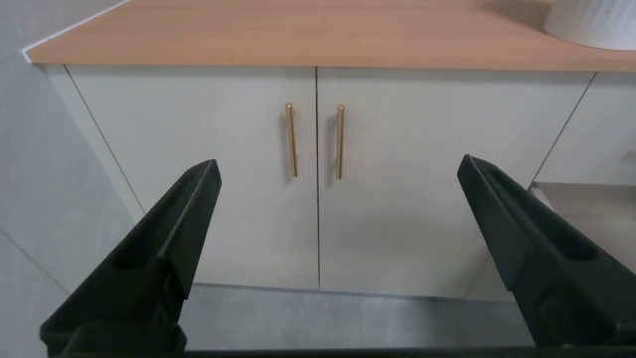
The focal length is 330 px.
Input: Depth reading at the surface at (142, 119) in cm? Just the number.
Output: 53.5
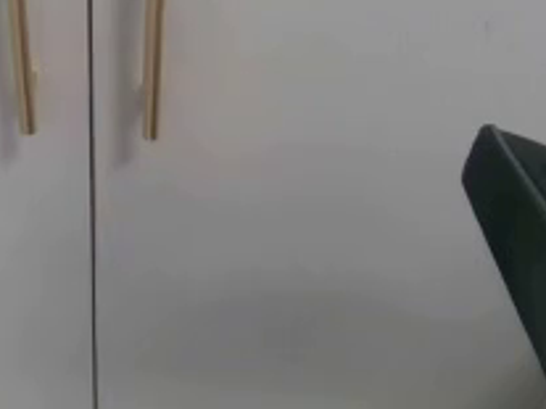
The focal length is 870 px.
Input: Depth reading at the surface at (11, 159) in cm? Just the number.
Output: 55.8
